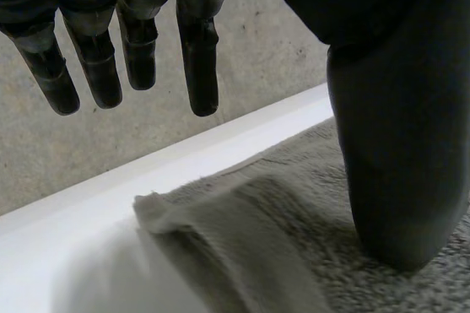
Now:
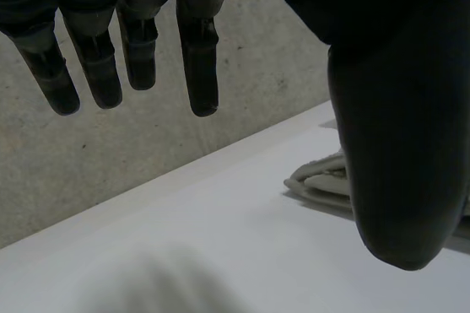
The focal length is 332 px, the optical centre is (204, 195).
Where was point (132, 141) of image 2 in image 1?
[144, 106]
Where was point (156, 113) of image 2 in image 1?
[170, 78]
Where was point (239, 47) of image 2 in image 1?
[257, 13]
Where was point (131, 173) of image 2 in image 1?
[142, 140]
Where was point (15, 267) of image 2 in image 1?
[24, 226]
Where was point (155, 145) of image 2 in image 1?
[168, 112]
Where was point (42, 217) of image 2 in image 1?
[52, 181]
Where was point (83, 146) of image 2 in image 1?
[95, 109]
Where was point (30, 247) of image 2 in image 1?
[40, 209]
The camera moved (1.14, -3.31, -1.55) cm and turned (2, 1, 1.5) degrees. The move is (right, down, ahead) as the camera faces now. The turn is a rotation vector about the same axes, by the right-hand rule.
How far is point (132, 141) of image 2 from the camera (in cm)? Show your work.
Same point in image 1: (144, 106)
Lens distortion: small
With the camera's turn undone = (144, 106) rotated by (-2, -1, -1.5) degrees = (136, 120)
Shift in y = 120 - 141 = -21 px
Pixels from centre = 120 - 195 = -75 px
Depth = (focal length * move down - pixels from centre * move ahead) / shift = (332 * (-3.31) - (-75) * (-1.55)) / (-21) = (-1098.92 - 116.25) / (-21) = -1215.17 / (-21) = 57.9 cm
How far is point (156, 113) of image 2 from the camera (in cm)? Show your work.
Same point in image 1: (170, 78)
Lens distortion: small
With the camera's turn undone = (170, 78) rotated by (-2, -1, -1.5) degrees = (162, 92)
Shift in y = 92 - 113 = -21 px
Pixels from centre = 92 - 195 = -103 px
Depth = (focal length * move down - pixels from centre * move ahead) / shift = (332 * (-3.31) - (-103) * (-1.55)) / (-21) = (-1098.92 - 159.65) / (-21) = -1258.57 / (-21) = 59.9 cm
